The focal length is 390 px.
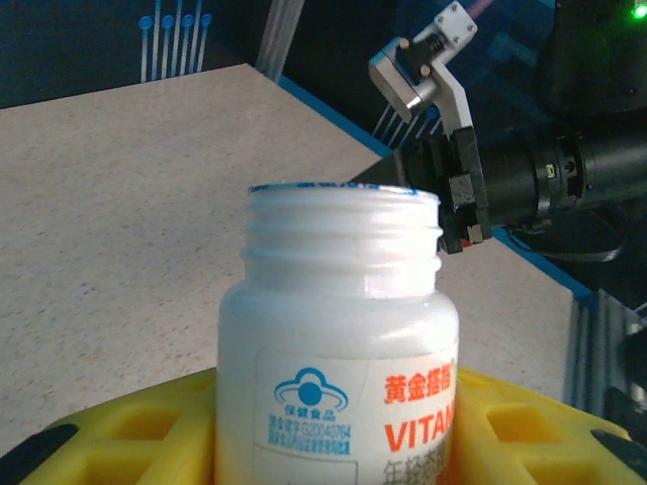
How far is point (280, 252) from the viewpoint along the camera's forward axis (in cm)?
6.2

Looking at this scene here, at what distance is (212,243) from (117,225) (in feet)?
0.311

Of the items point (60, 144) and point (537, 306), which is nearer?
point (60, 144)

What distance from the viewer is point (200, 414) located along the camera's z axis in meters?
0.067

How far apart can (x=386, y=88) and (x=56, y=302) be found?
308 mm

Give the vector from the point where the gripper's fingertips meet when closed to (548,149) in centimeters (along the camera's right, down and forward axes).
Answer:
(12.2, -8.5, 12.1)

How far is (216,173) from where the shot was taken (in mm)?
503

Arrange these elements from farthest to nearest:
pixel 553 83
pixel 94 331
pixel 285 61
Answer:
pixel 285 61 > pixel 94 331 > pixel 553 83

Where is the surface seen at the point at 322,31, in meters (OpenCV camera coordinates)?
(-0.001, -0.381, 0.710)

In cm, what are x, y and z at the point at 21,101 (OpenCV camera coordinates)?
(-35.4, -16.5, 45.7)

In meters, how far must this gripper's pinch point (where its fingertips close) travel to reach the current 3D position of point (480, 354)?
0.419

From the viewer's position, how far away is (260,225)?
0.065 meters

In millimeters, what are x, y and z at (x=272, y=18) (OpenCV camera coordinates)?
(-93, -408, 714)

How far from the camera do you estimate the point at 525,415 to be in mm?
70

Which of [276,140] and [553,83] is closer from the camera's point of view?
[553,83]

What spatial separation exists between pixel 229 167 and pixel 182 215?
116mm

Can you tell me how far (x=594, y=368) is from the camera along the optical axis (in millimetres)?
512

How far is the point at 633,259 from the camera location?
605 mm

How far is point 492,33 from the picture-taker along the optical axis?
0.576 meters

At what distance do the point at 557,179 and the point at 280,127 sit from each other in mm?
490

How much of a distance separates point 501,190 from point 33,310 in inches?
13.93

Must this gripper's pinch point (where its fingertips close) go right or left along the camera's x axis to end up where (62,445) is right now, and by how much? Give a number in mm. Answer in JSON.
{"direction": "left", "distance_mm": 40}

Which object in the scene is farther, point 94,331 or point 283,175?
point 283,175

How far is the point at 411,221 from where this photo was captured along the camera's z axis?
0.063 meters

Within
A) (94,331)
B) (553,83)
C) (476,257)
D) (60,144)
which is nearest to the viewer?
(553,83)

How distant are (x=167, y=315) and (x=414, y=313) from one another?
0.331 m

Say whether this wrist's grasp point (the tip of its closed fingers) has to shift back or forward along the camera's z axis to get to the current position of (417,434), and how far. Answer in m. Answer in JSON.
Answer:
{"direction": "back", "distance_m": 0.033}
